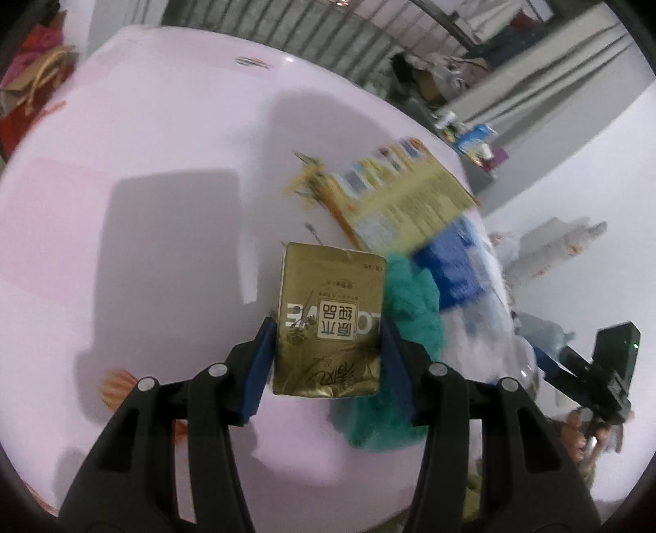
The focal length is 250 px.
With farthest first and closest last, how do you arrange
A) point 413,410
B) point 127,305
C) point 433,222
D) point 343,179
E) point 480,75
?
1. point 480,75
2. point 343,179
3. point 433,222
4. point 127,305
5. point 413,410

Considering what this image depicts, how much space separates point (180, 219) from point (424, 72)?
1.72 m

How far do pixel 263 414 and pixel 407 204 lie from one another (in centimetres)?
15.9

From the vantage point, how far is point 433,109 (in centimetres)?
118.9

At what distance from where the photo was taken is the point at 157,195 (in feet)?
0.40

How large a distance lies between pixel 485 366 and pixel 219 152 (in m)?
0.31

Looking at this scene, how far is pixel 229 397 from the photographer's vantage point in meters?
0.07

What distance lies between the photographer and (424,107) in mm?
977

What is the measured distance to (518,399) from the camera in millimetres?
54

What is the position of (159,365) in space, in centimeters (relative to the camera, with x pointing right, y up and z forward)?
(-7.8, -4.8, 8.8)

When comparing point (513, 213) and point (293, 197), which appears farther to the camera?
point (513, 213)

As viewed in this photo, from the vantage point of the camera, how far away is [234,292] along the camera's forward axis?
12.6 centimetres

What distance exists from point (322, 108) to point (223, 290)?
10.11 inches

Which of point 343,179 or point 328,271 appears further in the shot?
point 343,179

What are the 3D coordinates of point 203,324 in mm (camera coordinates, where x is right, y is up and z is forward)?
(-62, -31, 110)

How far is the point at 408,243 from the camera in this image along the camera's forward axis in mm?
166

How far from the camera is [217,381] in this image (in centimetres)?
6.8
